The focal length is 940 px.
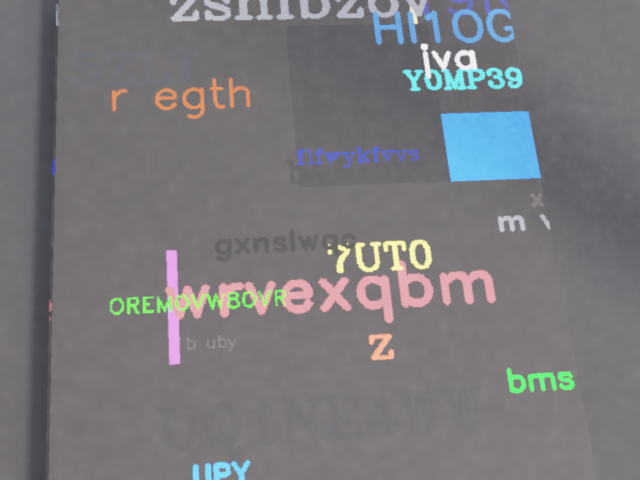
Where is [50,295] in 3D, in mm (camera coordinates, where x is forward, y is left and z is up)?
(285, 82, -17)

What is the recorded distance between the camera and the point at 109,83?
0.313 m

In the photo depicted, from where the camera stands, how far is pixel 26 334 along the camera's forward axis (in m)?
0.288

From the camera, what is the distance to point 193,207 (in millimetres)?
299

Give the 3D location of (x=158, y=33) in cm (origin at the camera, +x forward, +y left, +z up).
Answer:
(32.2, 5.5, 7.1)

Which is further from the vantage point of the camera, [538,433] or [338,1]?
[338,1]

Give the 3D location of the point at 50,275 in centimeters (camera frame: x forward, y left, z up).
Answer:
(28.8, 8.2, -1.1)

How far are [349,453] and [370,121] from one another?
0.111 metres

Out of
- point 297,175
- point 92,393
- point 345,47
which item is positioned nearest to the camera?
point 92,393

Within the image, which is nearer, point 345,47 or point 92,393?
point 92,393

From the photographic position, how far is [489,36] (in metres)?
0.334

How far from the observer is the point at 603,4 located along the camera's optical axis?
355 mm

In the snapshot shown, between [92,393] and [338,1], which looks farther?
[338,1]

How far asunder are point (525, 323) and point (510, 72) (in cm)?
9.1

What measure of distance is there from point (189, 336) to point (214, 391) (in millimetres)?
18

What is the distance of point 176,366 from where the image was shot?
279 mm

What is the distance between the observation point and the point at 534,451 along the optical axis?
279 mm

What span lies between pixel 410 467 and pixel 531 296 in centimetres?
6.7

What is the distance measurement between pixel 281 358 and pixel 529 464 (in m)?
0.080

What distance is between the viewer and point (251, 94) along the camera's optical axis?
0.316 metres

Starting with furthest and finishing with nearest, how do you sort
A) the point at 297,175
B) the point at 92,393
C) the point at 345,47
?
the point at 345,47
the point at 297,175
the point at 92,393

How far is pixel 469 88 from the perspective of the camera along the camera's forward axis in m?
0.325

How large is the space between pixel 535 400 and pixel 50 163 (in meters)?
0.173
